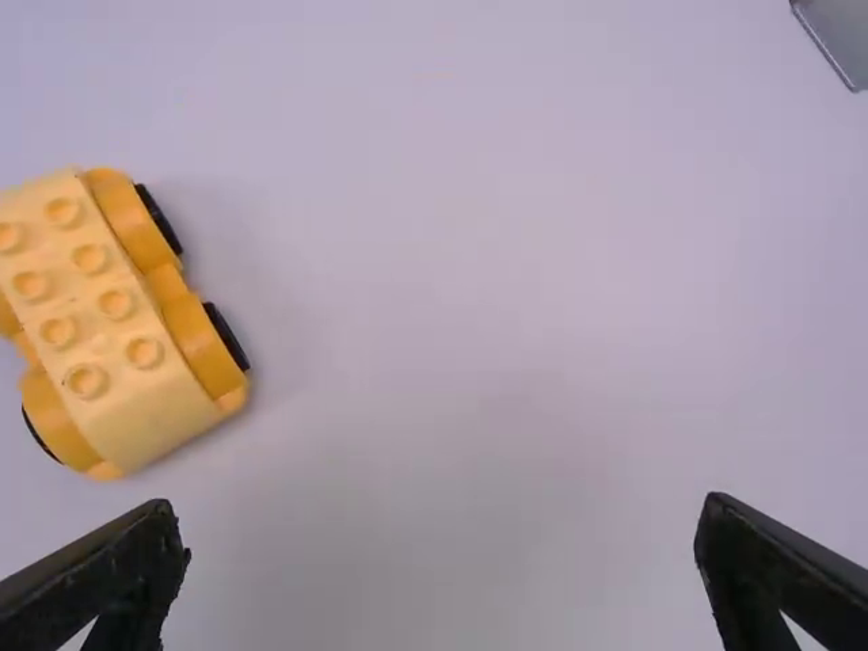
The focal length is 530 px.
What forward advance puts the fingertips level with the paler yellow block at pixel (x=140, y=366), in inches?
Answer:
2.3 inches or so.
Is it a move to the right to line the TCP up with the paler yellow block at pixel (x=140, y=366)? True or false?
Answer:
false
